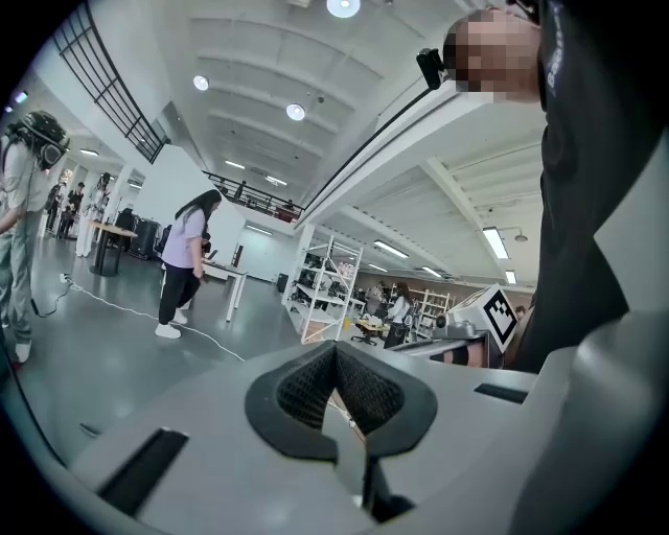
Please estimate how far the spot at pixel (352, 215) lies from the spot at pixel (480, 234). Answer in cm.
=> 242.6 centimetres
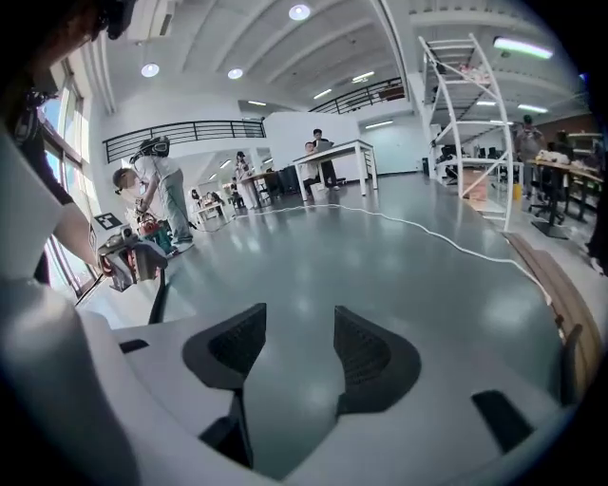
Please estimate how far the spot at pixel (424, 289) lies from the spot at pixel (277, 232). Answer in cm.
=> 103.1 centimetres
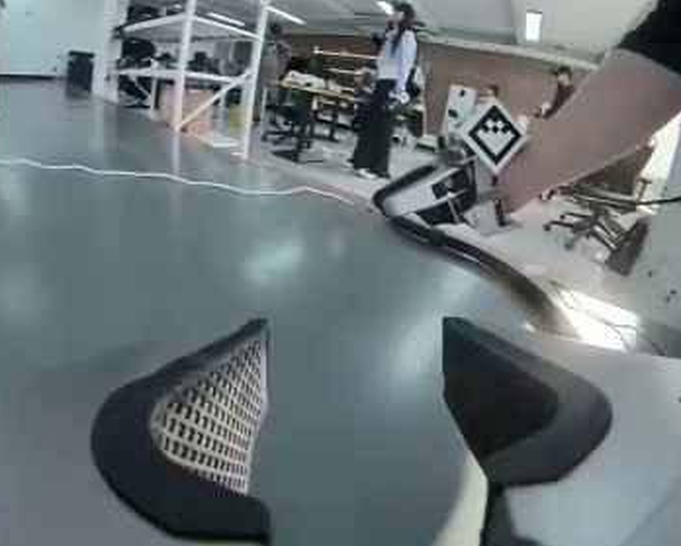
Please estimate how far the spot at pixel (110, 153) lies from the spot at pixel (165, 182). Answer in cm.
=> 42.7 centimetres
